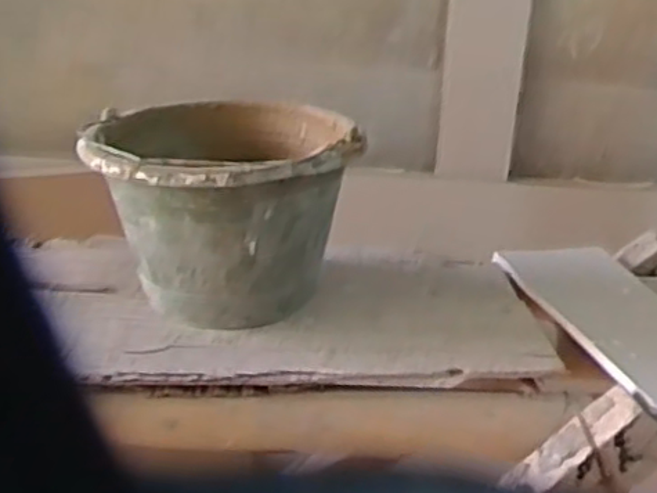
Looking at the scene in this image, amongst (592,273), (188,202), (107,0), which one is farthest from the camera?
(107,0)

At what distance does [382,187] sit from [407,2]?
0.28m

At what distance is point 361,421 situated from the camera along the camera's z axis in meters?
0.65

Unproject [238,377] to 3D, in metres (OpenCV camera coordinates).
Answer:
(-0.070, 0.102, 0.644)

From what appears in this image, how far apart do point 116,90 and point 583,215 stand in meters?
0.72

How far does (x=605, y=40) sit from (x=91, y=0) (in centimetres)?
75.1

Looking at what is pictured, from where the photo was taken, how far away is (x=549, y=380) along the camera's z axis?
0.67m

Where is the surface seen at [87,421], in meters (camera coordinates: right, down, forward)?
(-0.186, 0.136, 0.636)

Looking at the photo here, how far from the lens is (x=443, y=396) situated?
0.66 meters

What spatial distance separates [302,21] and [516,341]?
0.74 meters

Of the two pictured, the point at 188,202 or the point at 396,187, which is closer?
the point at 188,202

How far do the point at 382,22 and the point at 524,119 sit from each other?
25.9 cm

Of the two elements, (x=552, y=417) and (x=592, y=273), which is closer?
(x=552, y=417)

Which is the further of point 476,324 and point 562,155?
point 562,155

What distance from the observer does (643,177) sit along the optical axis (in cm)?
132.8

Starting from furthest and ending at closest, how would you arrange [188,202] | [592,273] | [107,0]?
[107,0]
[592,273]
[188,202]

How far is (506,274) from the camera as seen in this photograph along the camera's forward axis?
33.45 inches

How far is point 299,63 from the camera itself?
128.8cm

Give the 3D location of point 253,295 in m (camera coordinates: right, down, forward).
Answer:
(-0.062, 0.041, 0.686)

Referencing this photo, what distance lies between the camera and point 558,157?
1.30 meters

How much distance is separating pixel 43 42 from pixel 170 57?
0.614 feet

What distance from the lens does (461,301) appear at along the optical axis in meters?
0.77

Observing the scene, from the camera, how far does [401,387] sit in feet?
2.15
